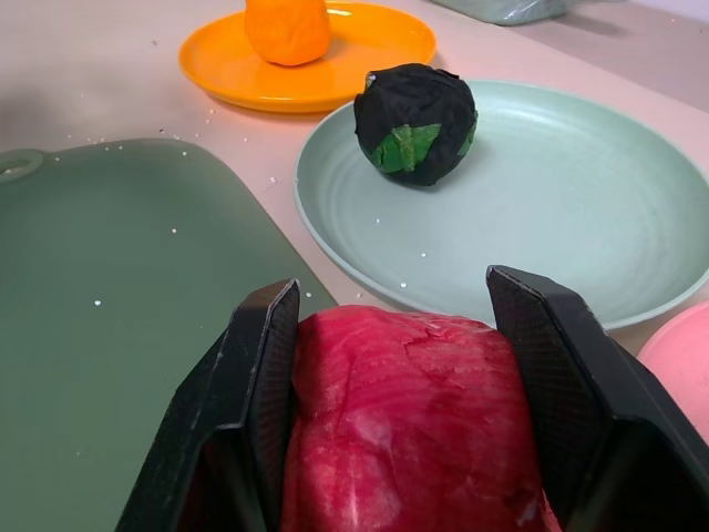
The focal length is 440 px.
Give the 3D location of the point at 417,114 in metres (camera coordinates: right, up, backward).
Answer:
(0.033, 0.072, -0.211)

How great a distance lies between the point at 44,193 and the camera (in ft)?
0.762

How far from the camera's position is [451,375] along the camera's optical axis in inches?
3.02

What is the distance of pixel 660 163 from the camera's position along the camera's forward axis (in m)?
0.222

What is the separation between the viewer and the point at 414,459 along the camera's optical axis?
0.064m

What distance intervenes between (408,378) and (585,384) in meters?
0.027

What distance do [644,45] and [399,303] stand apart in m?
0.383

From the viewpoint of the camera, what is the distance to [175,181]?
242 mm

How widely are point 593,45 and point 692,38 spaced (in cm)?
9.8

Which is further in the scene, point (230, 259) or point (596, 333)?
point (230, 259)

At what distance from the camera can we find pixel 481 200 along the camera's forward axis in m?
0.227

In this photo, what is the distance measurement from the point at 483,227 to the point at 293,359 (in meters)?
0.152

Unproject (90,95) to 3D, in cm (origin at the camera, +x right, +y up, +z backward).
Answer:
(-19.1, 12.4, -32.0)

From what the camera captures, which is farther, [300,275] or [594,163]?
[594,163]

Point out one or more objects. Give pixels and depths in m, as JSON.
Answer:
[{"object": "pale mint green plate", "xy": [577, 210], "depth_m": 0.219}]

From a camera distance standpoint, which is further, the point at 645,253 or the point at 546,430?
the point at 645,253

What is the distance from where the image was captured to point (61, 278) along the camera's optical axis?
19.2 centimetres

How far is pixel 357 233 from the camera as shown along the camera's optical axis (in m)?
0.209
